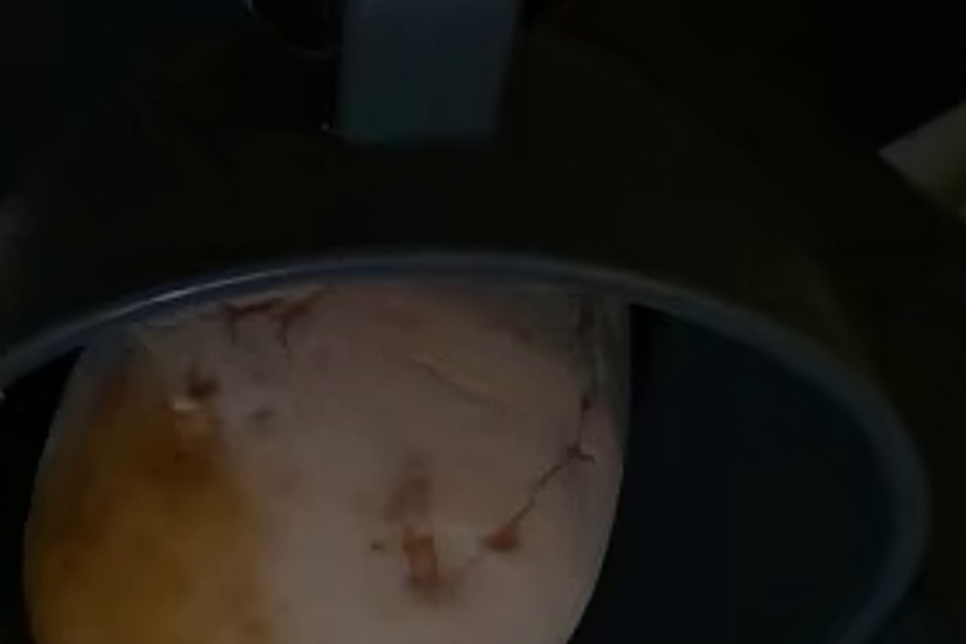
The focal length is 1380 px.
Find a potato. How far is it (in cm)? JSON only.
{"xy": [323, 509], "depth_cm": 11.3}
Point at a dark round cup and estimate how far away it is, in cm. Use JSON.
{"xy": [260, 211], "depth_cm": 8.7}
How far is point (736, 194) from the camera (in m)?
0.105
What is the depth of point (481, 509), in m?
0.117
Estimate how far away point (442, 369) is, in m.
0.116
